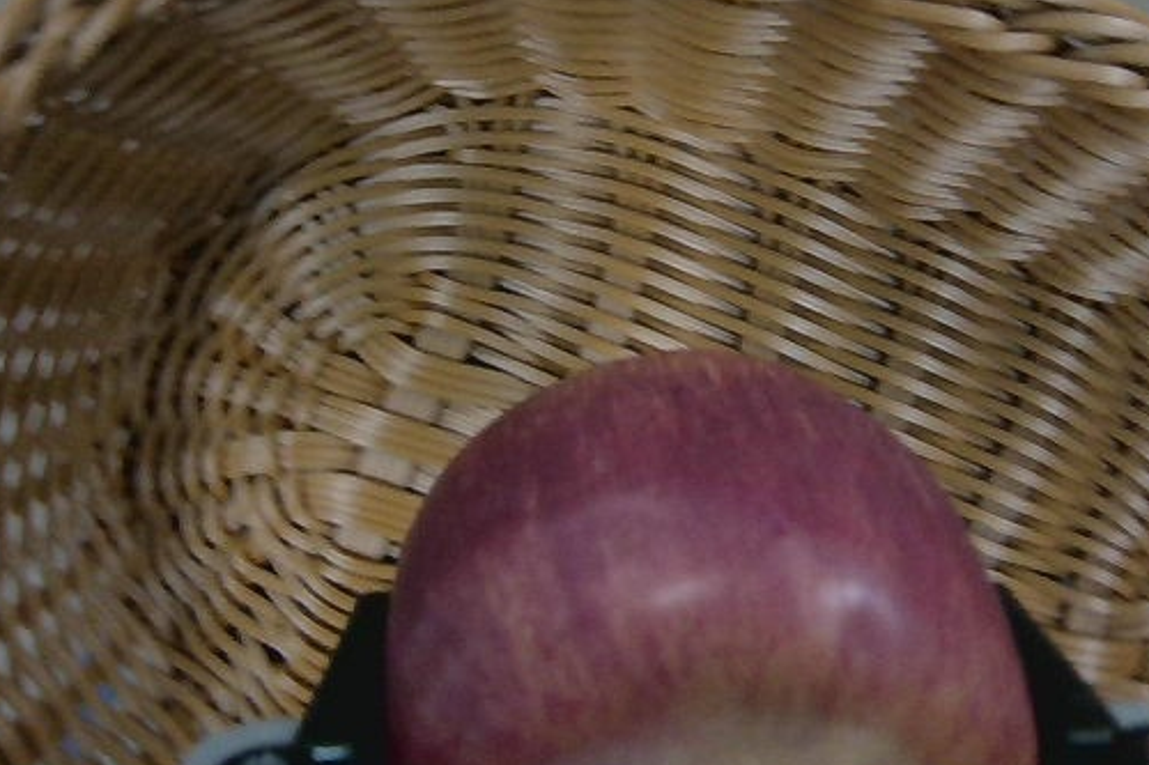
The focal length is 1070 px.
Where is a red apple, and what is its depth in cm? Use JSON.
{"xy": [683, 582], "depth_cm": 13.0}
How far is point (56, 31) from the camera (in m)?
0.165
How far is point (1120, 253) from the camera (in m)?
0.217
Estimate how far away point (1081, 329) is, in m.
0.235
